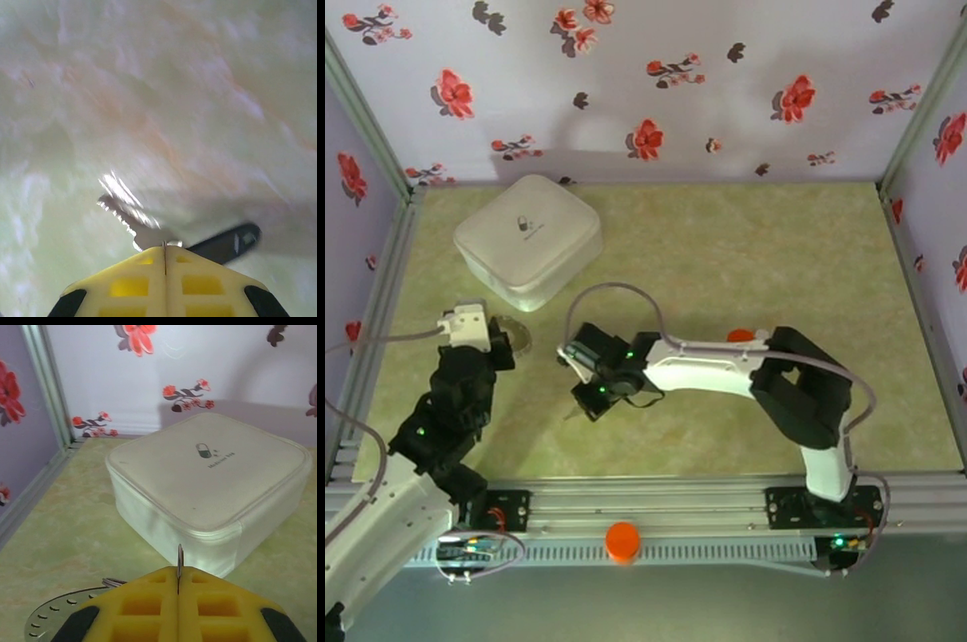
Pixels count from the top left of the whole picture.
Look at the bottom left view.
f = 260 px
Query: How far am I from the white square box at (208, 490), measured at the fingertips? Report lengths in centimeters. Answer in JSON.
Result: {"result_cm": 22.8}
